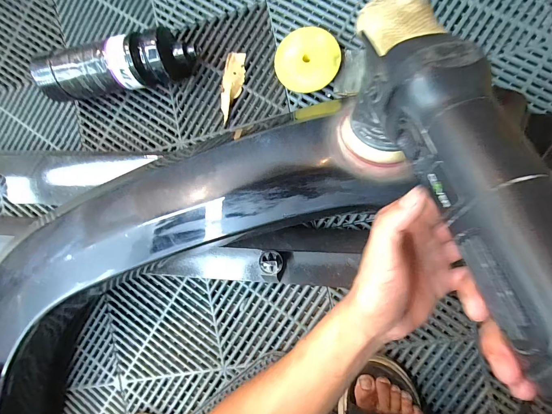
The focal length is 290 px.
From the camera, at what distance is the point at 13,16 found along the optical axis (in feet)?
1.891

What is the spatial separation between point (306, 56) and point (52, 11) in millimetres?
518

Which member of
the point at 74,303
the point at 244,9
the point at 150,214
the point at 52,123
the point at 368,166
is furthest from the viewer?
the point at 52,123

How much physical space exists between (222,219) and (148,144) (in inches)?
10.68

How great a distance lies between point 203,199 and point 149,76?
0.834 feet

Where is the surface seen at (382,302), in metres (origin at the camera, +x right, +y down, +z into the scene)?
(0.078, 0.070, 0.209)

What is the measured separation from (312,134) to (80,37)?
0.525 meters

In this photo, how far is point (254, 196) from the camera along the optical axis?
345 millimetres

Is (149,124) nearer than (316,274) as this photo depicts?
No

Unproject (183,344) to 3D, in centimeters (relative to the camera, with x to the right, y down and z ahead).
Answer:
(-16.2, 24.1, 50.1)

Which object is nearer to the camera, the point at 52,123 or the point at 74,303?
the point at 74,303

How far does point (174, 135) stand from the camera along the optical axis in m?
0.515

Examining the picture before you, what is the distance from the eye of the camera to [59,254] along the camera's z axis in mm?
402

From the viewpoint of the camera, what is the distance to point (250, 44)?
49.4cm

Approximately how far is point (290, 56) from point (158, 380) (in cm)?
59.1

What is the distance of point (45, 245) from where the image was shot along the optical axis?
0.416 m

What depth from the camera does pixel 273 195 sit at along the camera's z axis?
1.126 feet

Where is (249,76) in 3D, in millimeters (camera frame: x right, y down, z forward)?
(-46, -224, 490)

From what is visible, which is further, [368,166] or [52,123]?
[52,123]

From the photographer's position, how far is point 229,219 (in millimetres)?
351

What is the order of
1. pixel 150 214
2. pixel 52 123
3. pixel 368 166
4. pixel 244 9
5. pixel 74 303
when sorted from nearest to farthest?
1. pixel 368 166
2. pixel 150 214
3. pixel 74 303
4. pixel 244 9
5. pixel 52 123

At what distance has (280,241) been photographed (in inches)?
17.18

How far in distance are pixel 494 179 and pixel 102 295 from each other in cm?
59.1
